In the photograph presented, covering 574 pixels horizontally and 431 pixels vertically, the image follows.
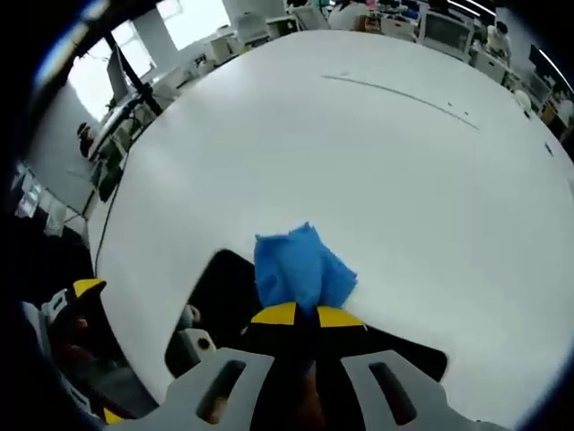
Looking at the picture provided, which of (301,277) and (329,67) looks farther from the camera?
(329,67)

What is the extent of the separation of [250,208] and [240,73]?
0.45 metres

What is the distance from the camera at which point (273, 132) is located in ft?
0.75

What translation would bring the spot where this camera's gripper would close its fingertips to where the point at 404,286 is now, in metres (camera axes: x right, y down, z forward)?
(0.074, -0.001, 0.002)

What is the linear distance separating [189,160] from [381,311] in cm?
30.6

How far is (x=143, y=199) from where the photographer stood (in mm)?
237

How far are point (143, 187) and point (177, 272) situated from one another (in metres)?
0.20

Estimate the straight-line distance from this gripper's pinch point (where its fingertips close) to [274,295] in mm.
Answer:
28

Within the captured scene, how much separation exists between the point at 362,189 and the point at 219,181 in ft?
0.53

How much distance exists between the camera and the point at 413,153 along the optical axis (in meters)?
0.18

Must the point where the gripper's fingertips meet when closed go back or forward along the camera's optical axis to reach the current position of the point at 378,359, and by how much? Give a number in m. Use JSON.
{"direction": "back", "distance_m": 0.076}

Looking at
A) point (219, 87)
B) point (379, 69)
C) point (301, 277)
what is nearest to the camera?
point (301, 277)

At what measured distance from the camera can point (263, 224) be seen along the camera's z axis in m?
0.18

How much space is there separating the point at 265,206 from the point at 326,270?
3.64 inches

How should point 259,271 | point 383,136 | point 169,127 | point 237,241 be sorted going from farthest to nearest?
point 169,127
point 383,136
point 237,241
point 259,271

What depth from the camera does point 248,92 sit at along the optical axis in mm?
303

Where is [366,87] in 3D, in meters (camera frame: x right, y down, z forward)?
(0.115, -0.225, 0.249)

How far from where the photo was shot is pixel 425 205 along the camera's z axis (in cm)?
15.3

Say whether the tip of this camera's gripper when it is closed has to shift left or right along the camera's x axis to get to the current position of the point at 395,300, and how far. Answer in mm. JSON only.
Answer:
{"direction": "right", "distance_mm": 65}

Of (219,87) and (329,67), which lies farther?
(219,87)

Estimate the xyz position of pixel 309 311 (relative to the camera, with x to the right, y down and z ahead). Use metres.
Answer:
(0.007, 0.056, 0.107)

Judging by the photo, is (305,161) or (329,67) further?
(329,67)

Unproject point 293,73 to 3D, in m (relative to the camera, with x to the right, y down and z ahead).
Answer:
(-0.010, -0.311, 0.314)

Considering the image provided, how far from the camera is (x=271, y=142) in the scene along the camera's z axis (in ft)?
0.73

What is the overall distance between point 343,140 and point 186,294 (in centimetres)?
24.1

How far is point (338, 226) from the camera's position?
0.16 metres

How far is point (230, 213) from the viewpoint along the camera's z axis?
0.19 meters
